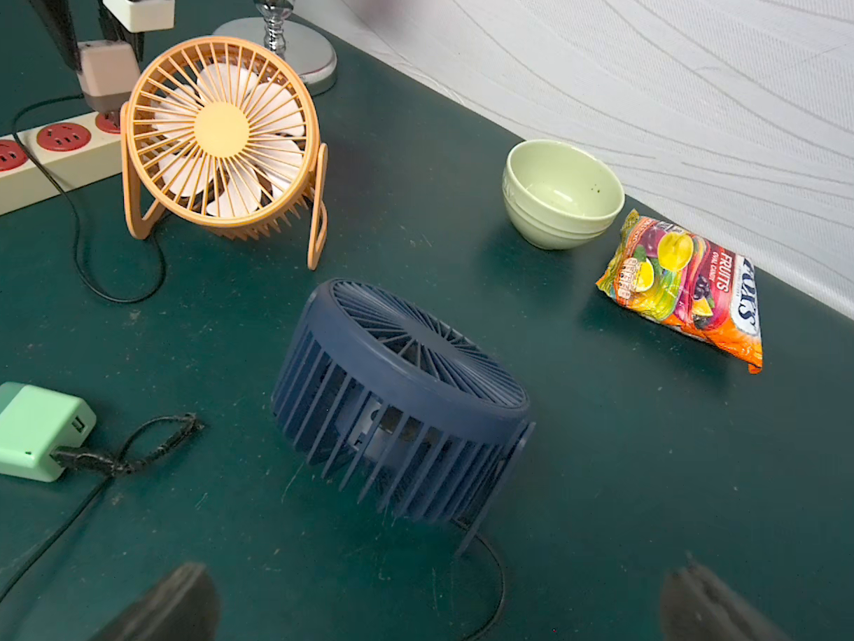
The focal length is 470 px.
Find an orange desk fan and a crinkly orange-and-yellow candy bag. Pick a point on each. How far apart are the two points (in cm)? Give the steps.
Orange desk fan: at (221, 141), depth ≈ 35.1 cm
Crinkly orange-and-yellow candy bag: at (678, 279), depth ≈ 43.0 cm
Gap in the image plane ≈ 39.3 cm
Depth gap = 43.0 - 35.1 = 7.9 cm
Distance = sqrt(gap in the image plane^2 + depth gap^2) = sqrt(39.3^2 + 7.9^2) = 40.1 cm
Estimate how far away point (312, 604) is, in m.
0.26
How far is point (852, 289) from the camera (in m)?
0.52
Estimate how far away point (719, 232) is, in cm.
56.1
